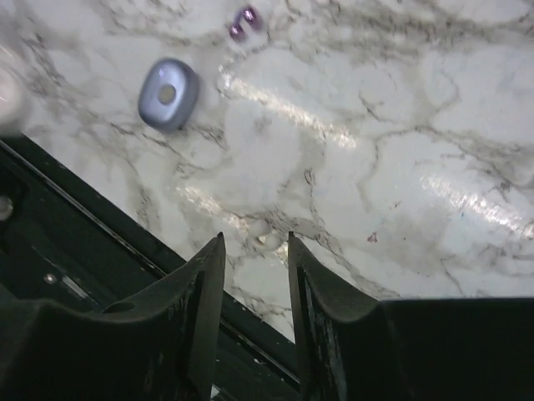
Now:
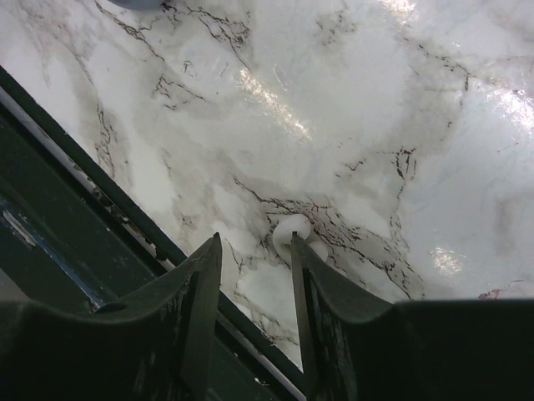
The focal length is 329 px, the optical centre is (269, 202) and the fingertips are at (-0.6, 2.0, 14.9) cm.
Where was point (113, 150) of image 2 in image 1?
[149, 211]
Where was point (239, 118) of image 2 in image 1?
[223, 174]
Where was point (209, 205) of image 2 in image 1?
[210, 229]
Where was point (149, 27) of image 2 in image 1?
[172, 139]
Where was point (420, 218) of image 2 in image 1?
[324, 203]
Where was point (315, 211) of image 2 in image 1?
[271, 215]
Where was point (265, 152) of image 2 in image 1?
[239, 189]
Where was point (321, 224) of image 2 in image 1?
[275, 222]
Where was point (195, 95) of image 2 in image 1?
[198, 168]
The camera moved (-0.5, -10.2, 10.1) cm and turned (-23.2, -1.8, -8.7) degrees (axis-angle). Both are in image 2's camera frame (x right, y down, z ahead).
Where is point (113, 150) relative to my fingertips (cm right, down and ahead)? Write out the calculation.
In image 1: (149, 211)
Lens distortion: small
Without the rotation = (149, 211) rotated by (23.2, 1.8, 8.7) degrees = (162, 53)
Shift in y = 53 - 150 = -97 px
Pixels from centre = 53 - 202 = -149 px
Depth = (focal length * move down - pixels from centre * move ahead) / shift = (329 * (-10.2) - (-149) * 10.1) / (-97) = (-3355.8 - (-1504.9)) / (-97) = -1850.9 / (-97) = 19.1 cm
Right of the camera = (x - centre x) * depth / focal length = (113 - 269) * 19.1 / 329 = -9.1 cm
Down from the camera = (y - centre y) * depth / focal length = (150 - 202) * 19.1 / 329 = -3.0 cm
Offset = (right, down, depth) - fingertips = (-9.1, -3.0, 19.1) - (-0.6, 2.0, 14.9) = (-8.5, -5.0, 4.2) cm
Is that point where the fingertips would close? no
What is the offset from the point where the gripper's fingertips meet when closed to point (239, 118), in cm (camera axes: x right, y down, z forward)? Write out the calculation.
In image 1: (223, 174)
Lens distortion: small
Without the rotation = (223, 174) rotated by (23.2, 1.8, 8.7) degrees = (245, 20)
Shift in y = 20 - 118 = -98 px
Pixels from centre = 20 - 202 = -182 px
Depth = (focal length * move down - pixels from centre * move ahead) / shift = (329 * (-10.2) - (-182) * 10.1) / (-98) = (-3355.8 - (-1838.2)) / (-98) = -1517.6 / (-98) = 15.5 cm
Right of the camera = (x - centre x) * depth / focal length = (239 - 269) * 15.5 / 329 = -1.4 cm
Down from the camera = (y - centre y) * depth / focal length = (118 - 202) * 15.5 / 329 = -4.0 cm
Offset = (right, down, depth) - fingertips = (-1.4, -4.0, 15.5) - (-0.6, 2.0, 14.9) = (-0.8, -6.0, 0.6) cm
Is that point where the fingertips would close? no
